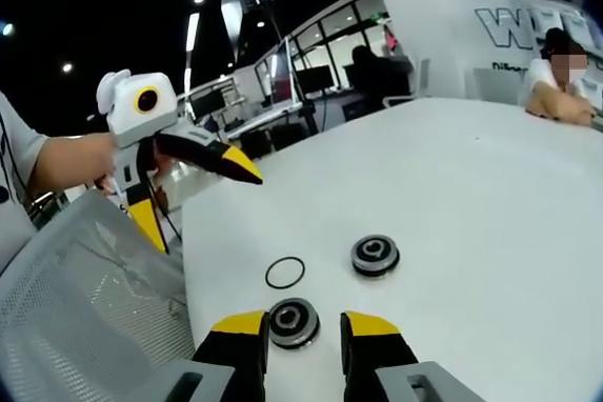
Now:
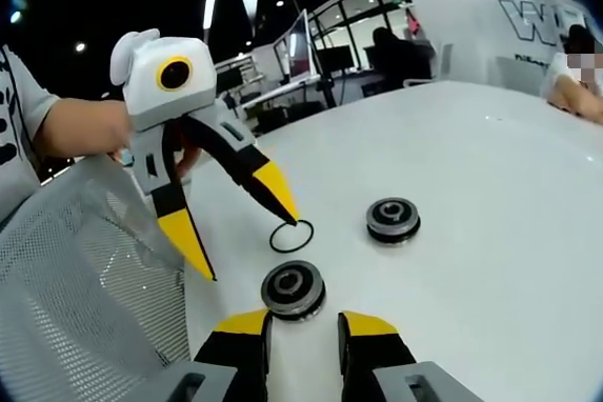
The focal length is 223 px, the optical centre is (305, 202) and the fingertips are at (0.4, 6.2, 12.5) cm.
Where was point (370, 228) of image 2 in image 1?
[355, 265]
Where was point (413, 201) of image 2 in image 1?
[392, 237]
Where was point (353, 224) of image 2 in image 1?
[339, 259]
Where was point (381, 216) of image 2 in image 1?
[364, 254]
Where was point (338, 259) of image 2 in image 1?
[328, 292]
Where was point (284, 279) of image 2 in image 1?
[284, 315]
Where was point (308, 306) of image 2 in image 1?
[306, 336]
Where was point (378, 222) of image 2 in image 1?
[362, 260]
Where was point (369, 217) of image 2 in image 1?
[354, 255]
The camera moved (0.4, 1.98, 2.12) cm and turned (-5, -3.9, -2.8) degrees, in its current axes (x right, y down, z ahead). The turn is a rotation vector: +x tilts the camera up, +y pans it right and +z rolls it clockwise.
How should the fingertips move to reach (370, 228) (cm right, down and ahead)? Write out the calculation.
In image 1: (355, 265)
Lens distortion: too large to triangulate
Depth ≈ 16.4 cm
Right of the camera ≈ 5.0 cm
Down from the camera ≈ 2.0 cm
From the fingertips = (right, down, depth) - fingertips = (5.0, 2.0, 16.4) - (0.4, 6.2, 12.5) = (4.6, -4.2, 3.9) cm
Between the fingers? no
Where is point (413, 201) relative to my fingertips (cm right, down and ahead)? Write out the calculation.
In image 1: (392, 237)
Lens distortion: too large to triangulate
Depth ≈ 19.2 cm
Right of the camera ≈ 10.1 cm
Down from the camera ≈ -0.1 cm
From the fingertips = (right, down, depth) - fingertips = (10.1, -0.1, 19.2) - (0.4, 6.2, 12.5) = (9.7, -6.3, 6.7) cm
Between the fingers? no
